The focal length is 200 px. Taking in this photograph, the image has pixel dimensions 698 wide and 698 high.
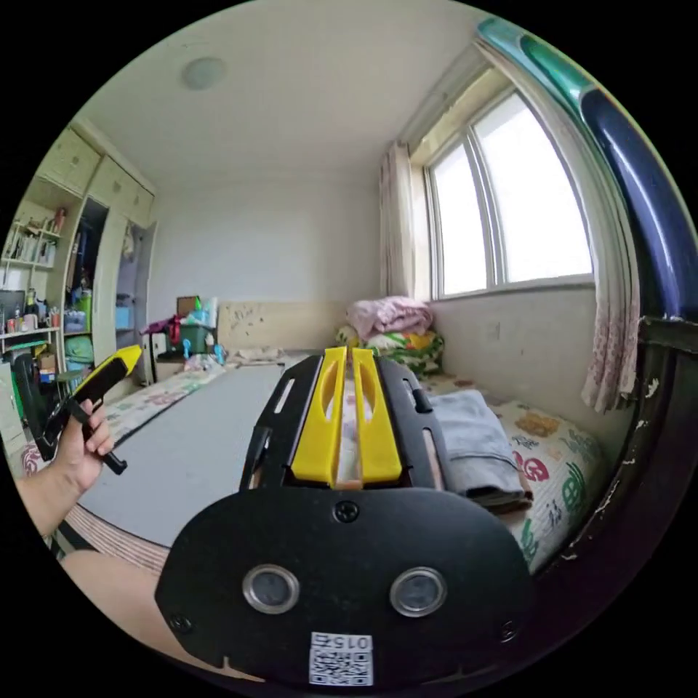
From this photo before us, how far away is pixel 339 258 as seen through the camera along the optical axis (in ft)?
9.532

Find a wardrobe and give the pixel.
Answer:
[109,240]

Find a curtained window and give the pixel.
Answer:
(509,204)

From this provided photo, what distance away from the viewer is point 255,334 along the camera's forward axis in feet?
9.631

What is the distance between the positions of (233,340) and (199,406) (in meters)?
2.214

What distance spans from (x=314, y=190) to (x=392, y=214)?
1.485 metres

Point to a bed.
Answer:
(559,466)

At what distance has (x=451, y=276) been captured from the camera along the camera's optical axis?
1875 mm

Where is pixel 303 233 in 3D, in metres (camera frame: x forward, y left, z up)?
(2.760, 0.699, 1.839)

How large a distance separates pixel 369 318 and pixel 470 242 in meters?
1.228

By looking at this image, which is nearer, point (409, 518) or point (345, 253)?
point (409, 518)

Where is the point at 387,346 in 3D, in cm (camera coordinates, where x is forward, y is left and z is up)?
(145.1, -26.7, 6.5)

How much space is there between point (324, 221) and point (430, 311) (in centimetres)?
225.0

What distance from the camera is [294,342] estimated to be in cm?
308.5

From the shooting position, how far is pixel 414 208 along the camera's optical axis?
1929 mm

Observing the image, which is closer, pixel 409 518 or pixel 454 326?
pixel 409 518

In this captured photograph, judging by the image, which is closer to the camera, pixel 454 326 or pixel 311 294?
pixel 454 326

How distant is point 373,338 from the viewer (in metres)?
1.499

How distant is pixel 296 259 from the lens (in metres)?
2.833

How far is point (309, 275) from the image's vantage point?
9.557ft
